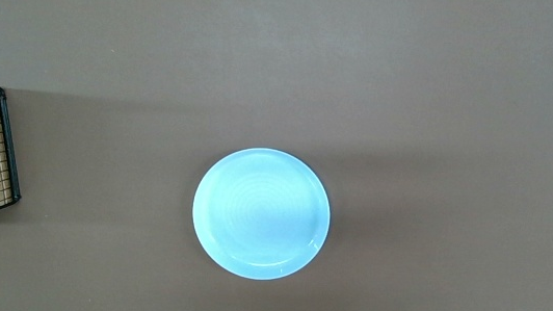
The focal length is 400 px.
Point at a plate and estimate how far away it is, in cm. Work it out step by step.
Position in the image: (260, 204)
Opposite edges: (213, 165), (309, 261)
Apparent size = √((309 - 213)² + (261 - 165)²) = 136 px
Physical size ≈ 18.6 cm
Distance = focal length × physical size / apparent size = 400 × 18.6 / 136 = 54.7 cm
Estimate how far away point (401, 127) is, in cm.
53.0
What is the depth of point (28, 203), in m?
0.565
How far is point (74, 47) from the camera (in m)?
0.516
